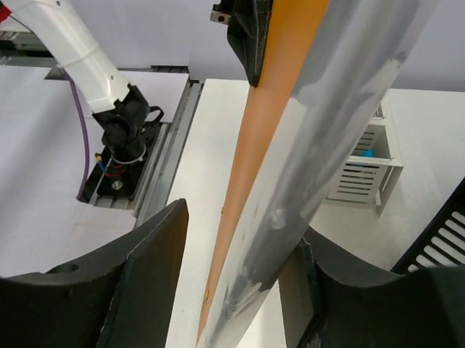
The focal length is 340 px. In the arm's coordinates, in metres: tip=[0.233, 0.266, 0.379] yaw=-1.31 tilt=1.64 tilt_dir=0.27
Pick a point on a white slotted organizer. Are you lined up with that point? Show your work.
White slotted organizer: at (365, 166)
Going straight down, the gripper lands: below the picture
Error right in the picture ~ 0.188 m
Error up in the picture ~ 0.254 m
Picture right, in the arm's axes = (cos(yaw), sin(yaw)) = (cos(-1.31), sin(-1.31)) = (0.258, -0.966)
Picture up, in the arm's axes = (-sin(yaw), cos(yaw)) = (0.966, 0.258)
Move = error right * picture right + error up * picture up = 0.188 * (0.258, -0.966) + 0.254 * (0.966, 0.258) = (0.294, -0.116) m
New position = tip + move = (0.233, 0.266) + (0.294, -0.116) = (0.527, 0.150) m
Distance to move = sqrt(0.294**2 + (-0.116)**2) = 0.316 m
Lined up (within 0.02 m)? 0.316 >= 0.02, so no
